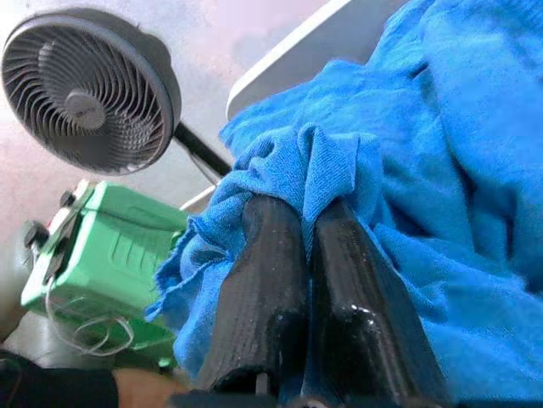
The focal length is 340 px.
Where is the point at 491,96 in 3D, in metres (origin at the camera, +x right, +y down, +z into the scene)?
(0.080, -0.038, 0.124)

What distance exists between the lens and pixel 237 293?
0.198 feet

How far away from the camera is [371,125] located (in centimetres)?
15.2

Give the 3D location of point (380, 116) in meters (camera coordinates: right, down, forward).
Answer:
(0.049, -0.038, 0.155)

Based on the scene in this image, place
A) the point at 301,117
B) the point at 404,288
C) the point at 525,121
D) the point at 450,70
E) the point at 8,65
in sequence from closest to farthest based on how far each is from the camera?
1. the point at 404,288
2. the point at 525,121
3. the point at 450,70
4. the point at 301,117
5. the point at 8,65

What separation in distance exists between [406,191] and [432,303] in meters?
0.046

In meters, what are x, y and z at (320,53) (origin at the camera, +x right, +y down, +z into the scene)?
(0.044, -0.136, 0.312)

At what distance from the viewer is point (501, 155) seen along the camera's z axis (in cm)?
10.9

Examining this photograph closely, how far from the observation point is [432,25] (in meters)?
0.178

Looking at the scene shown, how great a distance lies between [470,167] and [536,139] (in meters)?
0.019

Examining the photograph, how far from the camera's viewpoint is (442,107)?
133mm

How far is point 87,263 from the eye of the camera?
0.651 meters

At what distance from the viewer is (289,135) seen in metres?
0.100

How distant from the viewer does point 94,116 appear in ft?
1.726

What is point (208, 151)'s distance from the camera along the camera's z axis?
27.66 inches

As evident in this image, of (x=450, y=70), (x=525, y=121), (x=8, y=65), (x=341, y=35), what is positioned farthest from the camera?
(x=8, y=65)

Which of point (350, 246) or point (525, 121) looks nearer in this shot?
point (350, 246)

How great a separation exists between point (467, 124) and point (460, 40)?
0.197ft

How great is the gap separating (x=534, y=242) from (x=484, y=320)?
0.031 meters

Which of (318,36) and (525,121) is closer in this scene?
(525,121)

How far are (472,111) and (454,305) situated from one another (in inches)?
2.95

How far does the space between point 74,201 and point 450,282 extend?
848 mm

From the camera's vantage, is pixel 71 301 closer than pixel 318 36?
No
